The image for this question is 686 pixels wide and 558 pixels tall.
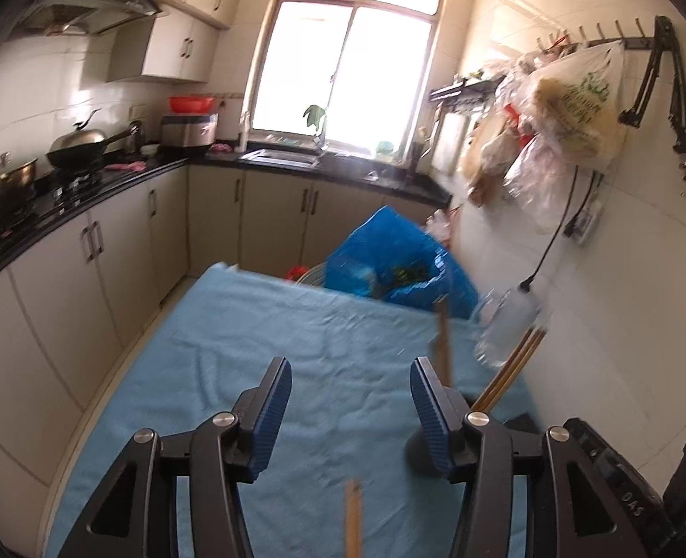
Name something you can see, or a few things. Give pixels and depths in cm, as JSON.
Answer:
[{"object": "loose chopsticks", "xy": [353, 528], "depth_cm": 22.5}, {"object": "blue plastic bag", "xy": [401, 269], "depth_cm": 88.3}]

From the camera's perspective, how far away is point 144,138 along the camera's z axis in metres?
1.262

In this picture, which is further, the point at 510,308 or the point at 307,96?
the point at 307,96

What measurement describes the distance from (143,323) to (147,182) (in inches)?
27.79

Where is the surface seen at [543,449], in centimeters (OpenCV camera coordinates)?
(6.1, 5.2, 5.9)

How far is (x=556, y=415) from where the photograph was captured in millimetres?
456

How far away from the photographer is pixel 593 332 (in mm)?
421

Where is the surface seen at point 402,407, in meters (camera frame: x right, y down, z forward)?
(0.089, 0.193, 0.394)

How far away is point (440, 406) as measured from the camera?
0.085m

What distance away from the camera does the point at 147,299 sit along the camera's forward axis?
1223mm

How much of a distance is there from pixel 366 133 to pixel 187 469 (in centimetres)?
207.2

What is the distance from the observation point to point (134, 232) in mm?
1009

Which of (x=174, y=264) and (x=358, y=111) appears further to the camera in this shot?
(x=358, y=111)

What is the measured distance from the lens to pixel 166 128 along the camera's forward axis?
3.922ft

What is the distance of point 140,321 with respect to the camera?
117.4 centimetres

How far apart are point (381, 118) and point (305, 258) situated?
1.119 m

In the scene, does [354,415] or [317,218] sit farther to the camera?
[317,218]

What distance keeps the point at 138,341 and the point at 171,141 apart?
3.523 ft
